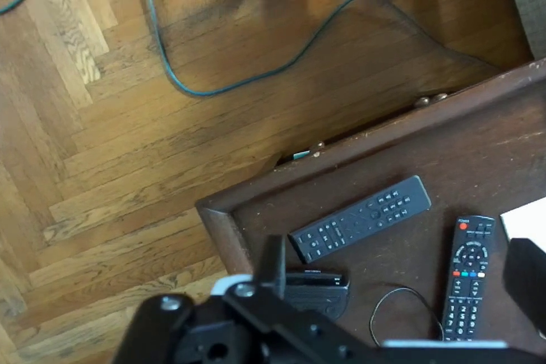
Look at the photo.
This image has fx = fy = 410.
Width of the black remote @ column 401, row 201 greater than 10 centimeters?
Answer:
nope
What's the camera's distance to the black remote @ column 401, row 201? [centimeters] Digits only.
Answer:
50.1
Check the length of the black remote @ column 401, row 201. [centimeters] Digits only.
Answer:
17.6
